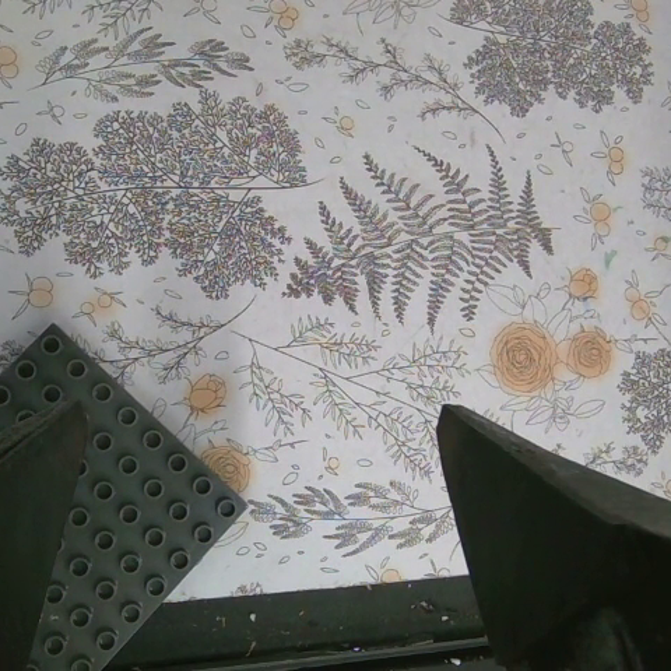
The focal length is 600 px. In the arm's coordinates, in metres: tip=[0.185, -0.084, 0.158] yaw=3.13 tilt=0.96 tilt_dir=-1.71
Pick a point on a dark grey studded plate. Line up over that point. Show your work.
Dark grey studded plate: at (155, 509)
Where the gripper would land: (211, 403)
Gap right in the picture ≈ -0.026 m
Gap up in the picture ≈ -0.049 m
Picture right, in the arm's axes = (cos(yaw), sin(yaw)) = (cos(3.13), sin(3.13)) = (-1.000, 0.012)
Picture up, in the arm's axes = (-sin(yaw), cos(yaw)) = (-0.012, -1.000)
Move = gap right × picture right + gap up × picture up = -0.026 × (-1.000, 0.012) + (-0.049) × (-0.012, -1.000) = (0.027, 0.049) m
New position = tip + move = (0.185, -0.084) + (0.027, 0.049) = (0.212, -0.035) m
Length of the move = √(0.027² + 0.049²) = 0.056 m
Lined up before moving (within 0.02 m)? 0.056 ≥ 0.02, so no
